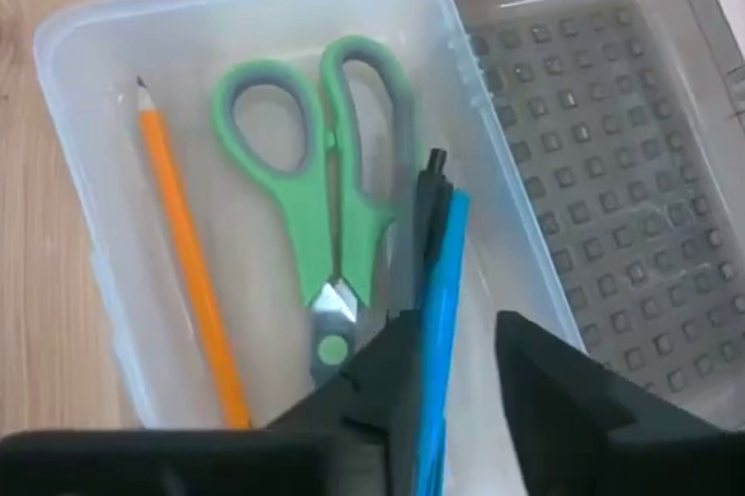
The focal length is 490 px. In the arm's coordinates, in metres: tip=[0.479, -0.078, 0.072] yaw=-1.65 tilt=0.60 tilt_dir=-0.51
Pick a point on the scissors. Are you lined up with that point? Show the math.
Scissors: pixel (337, 278)
Going straight down, the gripper lands at: (384, 334)
Gap right in the image ≈ -0.020 m
Gap up in the image ≈ 0.020 m
Image right, in the arm's axes = (cos(yaw), sin(yaw)) = (cos(-1.65), sin(-1.65)) = (-0.079, -0.997)
Image up, in the arm's axes = (-sin(yaw), cos(yaw)) = (0.997, -0.079)
Move = gap right × image right + gap up × image up = -0.020 × (-0.079, -0.997) + 0.020 × (0.997, -0.079) = (0.022, 0.018) m
Goal = tip + move = (0.479, -0.078) + (0.022, 0.018) = (0.501, -0.060) m
Length of the move = √(0.022² + 0.018²) = 0.028 m
Lined up (within 0.02 m)? 0.028 ≥ 0.02, so no
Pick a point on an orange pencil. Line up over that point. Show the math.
Orange pencil: pixel (219, 356)
Going straight down, the gripper lands at: (384, 334)
Gap right in the image ≈ -0.058 m
Gap up in the image ≈ -0.008 m
Image right, in the arm's axes = (cos(yaw), sin(yaw)) = (cos(-1.65), sin(-1.65)) = (-0.079, -0.997)
Image up, in the arm's axes = (-sin(yaw), cos(yaw)) = (0.997, -0.079)
Move = gap right × image right + gap up × image up = -0.058 × (-0.079, -0.997) + (-0.008) × (0.997, -0.079) = (-0.003, 0.058) m
Goal = tip + move = (0.479, -0.078) + (-0.003, 0.058) = (0.476, -0.020) m
Length of the move = √((-0.003)² + 0.058²) = 0.058 m
Lined up before the move (within 0.02 m)? 0.058 ≥ 0.02, so no
